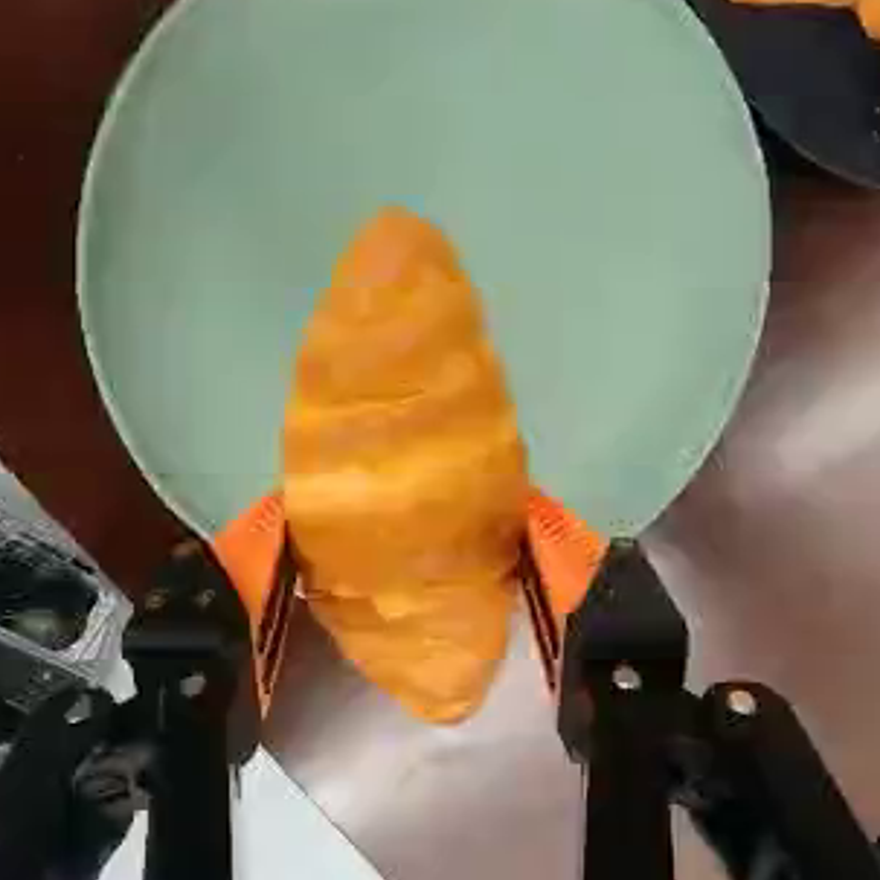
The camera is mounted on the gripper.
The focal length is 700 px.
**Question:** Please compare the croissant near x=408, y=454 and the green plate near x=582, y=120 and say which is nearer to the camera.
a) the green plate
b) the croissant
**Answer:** b

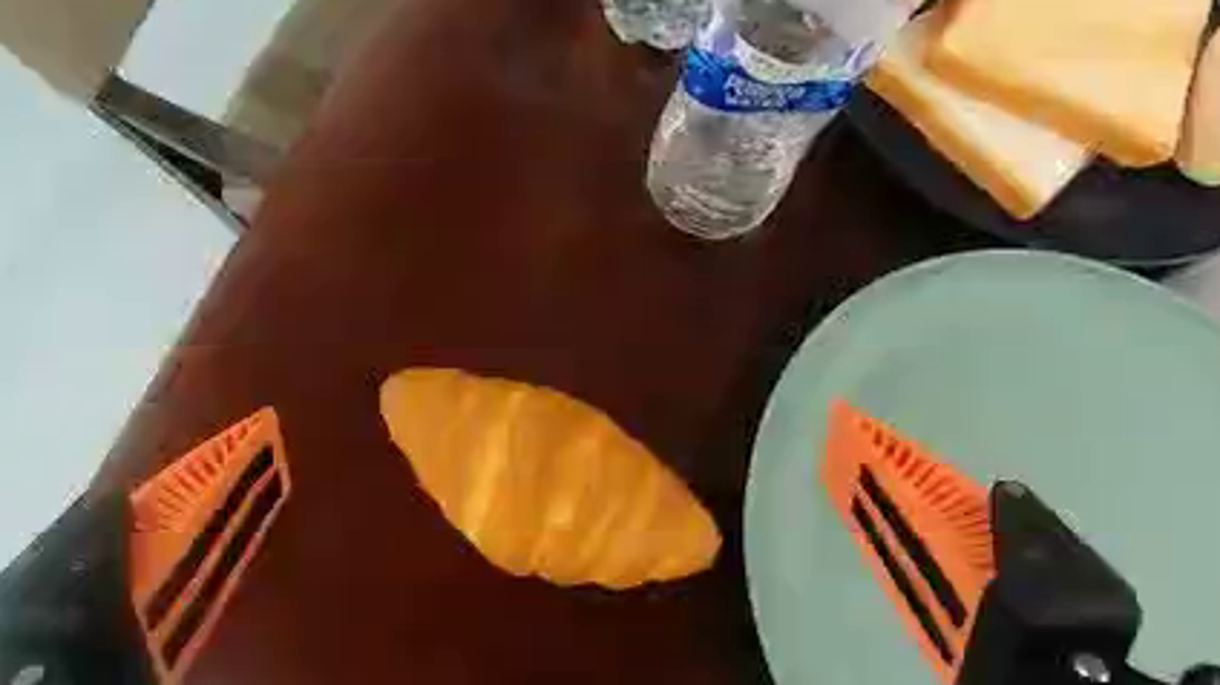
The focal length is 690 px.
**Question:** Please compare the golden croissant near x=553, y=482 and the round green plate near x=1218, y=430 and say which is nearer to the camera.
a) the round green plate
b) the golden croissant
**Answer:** b

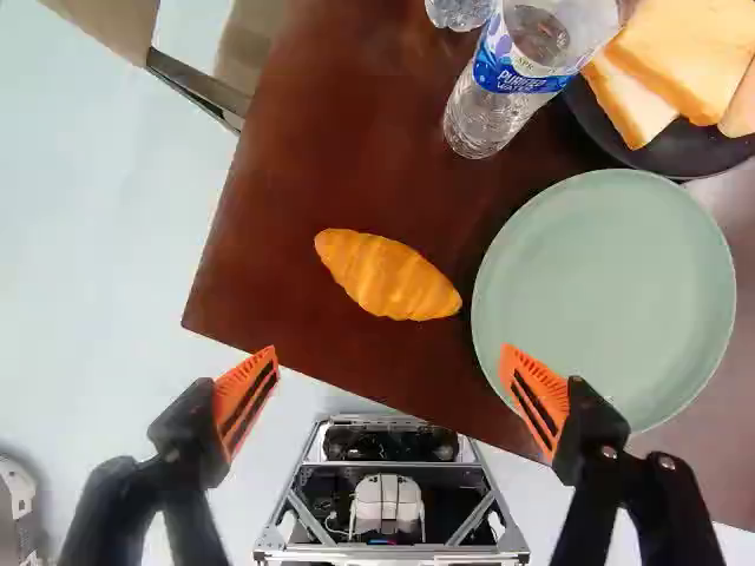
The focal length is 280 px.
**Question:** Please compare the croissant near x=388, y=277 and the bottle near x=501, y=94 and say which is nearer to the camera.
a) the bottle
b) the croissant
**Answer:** a

